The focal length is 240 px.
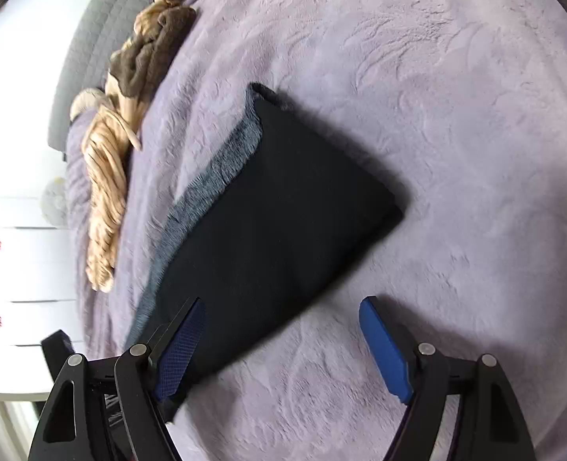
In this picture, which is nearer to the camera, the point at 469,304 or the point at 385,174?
the point at 469,304

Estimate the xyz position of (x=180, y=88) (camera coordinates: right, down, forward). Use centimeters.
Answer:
(-12.3, -17.1, 23.6)

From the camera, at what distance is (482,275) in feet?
0.246

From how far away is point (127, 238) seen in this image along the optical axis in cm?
41.9

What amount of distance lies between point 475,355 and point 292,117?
16.3 centimetres

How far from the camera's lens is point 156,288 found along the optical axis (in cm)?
27.0

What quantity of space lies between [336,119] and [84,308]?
1.064 meters

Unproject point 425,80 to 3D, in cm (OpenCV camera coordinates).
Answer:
(7.2, -7.7, 9.1)

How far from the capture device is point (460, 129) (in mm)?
82

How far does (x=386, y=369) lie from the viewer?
0.076m

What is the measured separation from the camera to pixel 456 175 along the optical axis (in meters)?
0.086

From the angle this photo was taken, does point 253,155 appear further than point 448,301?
Yes

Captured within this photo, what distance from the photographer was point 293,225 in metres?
0.144

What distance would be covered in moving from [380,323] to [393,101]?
4.31 inches

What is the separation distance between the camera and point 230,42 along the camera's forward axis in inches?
7.85

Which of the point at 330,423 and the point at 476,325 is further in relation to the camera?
the point at 330,423

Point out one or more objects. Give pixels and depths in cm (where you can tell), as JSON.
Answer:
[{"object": "brown fuzzy garment", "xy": [150, 58], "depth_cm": 33.6}, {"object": "grey quilted headboard", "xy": [91, 47]}, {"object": "pants", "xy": [280, 212], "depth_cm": 15.2}]

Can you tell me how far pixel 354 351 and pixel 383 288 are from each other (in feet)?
0.125
